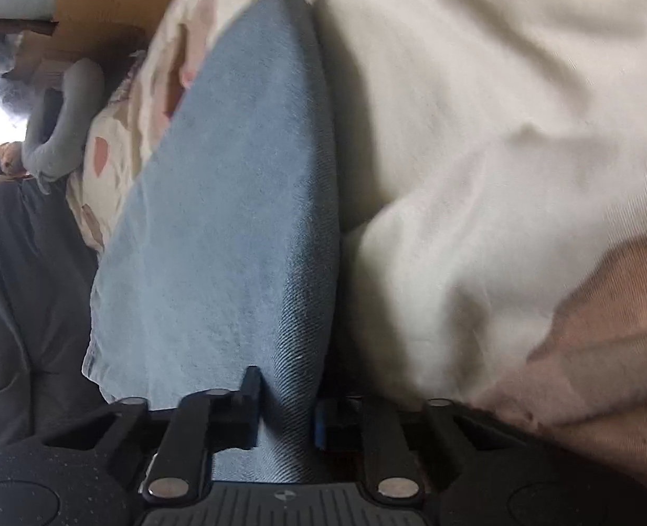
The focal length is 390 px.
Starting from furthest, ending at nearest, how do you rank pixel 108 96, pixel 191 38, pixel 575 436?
pixel 108 96, pixel 191 38, pixel 575 436

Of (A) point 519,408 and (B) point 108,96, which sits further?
(B) point 108,96

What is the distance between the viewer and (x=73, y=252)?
75.0cm

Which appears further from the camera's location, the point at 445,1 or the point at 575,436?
the point at 445,1

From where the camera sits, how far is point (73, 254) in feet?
2.46

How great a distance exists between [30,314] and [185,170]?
775 mm

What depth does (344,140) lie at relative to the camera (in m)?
0.15

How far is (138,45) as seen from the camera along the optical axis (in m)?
0.67

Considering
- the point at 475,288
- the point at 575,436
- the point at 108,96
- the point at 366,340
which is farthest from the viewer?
the point at 108,96

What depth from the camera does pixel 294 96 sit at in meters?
0.15

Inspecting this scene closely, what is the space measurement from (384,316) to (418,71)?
83 millimetres

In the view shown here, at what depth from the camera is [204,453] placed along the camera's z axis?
64 millimetres

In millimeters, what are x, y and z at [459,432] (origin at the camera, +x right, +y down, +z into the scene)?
(30, 36, 73)

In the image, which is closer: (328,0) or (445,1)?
(445,1)

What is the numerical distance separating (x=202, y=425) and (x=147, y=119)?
1.602 feet

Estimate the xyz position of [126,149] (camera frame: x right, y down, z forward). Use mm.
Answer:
(-322, -193, 562)

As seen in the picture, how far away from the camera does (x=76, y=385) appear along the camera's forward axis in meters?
0.73

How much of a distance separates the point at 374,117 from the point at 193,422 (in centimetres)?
11.6

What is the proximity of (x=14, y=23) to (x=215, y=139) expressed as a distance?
81.5 centimetres

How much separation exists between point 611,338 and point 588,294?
0.01 metres

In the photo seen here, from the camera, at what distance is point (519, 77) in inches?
3.33

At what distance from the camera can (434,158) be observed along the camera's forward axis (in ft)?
0.37

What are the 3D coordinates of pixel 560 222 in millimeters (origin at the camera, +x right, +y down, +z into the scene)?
(52, -9, 73)
